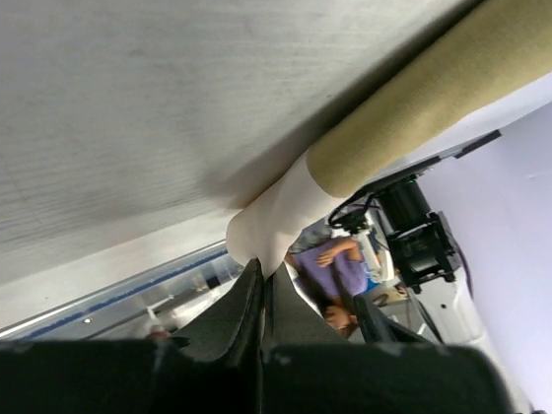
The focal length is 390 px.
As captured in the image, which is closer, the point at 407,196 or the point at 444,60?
the point at 444,60

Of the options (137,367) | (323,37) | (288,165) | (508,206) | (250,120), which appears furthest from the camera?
(508,206)

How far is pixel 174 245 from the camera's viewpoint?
0.203m

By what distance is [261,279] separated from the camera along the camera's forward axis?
117mm

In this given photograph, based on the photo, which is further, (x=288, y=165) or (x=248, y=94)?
(x=288, y=165)

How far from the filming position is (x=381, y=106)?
0.096 meters

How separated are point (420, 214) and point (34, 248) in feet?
1.613

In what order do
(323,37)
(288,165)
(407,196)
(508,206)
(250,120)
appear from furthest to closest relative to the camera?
(508,206), (407,196), (288,165), (250,120), (323,37)

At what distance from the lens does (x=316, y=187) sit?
115mm

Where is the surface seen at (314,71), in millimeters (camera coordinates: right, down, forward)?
(7, -26, 75)

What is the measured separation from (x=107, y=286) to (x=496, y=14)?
0.231 m

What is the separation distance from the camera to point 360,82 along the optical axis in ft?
0.305

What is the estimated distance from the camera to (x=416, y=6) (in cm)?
6.8

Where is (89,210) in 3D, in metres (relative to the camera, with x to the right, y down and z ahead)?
(-0.043, 0.001, 0.090)

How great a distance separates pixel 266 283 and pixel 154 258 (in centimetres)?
11.7

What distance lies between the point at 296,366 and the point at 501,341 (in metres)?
0.929

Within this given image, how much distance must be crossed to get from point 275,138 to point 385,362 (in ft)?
0.261

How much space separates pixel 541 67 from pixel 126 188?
0.306 feet

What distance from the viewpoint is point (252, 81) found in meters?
0.067

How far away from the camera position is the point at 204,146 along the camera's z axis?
8.5 centimetres

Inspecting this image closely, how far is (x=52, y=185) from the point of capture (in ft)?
0.224

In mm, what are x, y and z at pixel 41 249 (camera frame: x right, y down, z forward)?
(-61, 11, 100)
